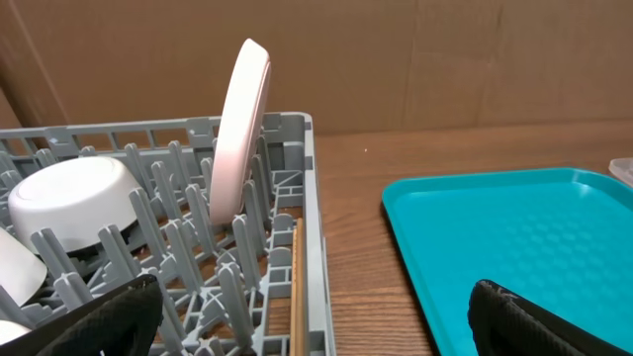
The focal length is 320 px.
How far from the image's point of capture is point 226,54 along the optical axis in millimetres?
534

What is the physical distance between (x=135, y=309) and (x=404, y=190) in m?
0.373

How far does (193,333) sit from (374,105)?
47.3cm

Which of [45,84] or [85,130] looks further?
[45,84]

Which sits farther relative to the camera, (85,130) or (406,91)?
(406,91)

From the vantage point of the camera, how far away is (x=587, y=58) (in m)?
0.559

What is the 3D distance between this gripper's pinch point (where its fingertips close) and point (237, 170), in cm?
16.9

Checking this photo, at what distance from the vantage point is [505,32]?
0.531 metres

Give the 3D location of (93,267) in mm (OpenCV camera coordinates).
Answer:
(-220, 87, 312)

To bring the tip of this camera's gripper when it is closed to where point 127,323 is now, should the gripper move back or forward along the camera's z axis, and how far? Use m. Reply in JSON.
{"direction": "back", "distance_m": 0.017}

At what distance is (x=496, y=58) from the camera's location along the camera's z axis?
1.817ft

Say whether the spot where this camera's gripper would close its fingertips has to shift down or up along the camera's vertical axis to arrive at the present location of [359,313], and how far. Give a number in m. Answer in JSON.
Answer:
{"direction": "down", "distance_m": 0.082}

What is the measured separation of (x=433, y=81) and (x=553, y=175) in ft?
0.811

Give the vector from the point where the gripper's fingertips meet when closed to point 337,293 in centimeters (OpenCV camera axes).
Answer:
(1.9, 7.1, 19.9)

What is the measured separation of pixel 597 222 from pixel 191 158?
0.505 meters

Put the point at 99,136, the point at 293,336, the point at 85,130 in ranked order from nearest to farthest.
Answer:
the point at 293,336 → the point at 85,130 → the point at 99,136

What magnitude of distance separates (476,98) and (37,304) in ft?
2.187

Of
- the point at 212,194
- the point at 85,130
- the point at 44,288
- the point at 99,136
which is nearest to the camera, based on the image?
the point at 212,194

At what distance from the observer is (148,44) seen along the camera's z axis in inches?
20.47

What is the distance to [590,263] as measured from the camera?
0.307 m

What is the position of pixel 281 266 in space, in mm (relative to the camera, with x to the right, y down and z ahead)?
(-34, 82, 301)

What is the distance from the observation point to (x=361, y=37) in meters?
0.527

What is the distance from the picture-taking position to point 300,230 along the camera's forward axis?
1.077 feet

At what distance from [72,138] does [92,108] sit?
0.681ft

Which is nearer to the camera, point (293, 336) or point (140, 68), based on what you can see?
point (293, 336)

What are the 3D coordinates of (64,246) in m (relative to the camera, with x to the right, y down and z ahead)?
(-0.228, 0.061, 0.286)

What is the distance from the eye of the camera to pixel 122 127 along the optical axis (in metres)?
0.413
